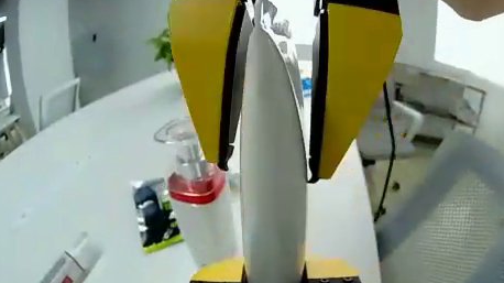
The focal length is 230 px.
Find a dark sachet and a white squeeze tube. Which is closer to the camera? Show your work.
Dark sachet: at (153, 211), depth ≈ 29.7 cm
White squeeze tube: at (272, 162), depth ≈ 6.1 cm
Depths: 6.1 < 29.7
Answer: white squeeze tube
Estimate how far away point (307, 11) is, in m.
1.866
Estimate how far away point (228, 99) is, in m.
0.058
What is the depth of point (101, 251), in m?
0.231
